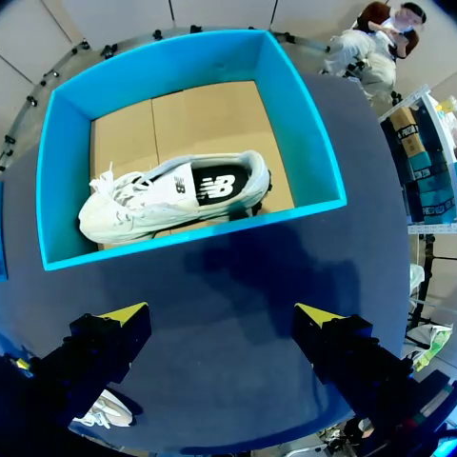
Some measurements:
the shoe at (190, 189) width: 8 cm.
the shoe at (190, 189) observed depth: 21 cm.
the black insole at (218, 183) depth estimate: 27 cm.
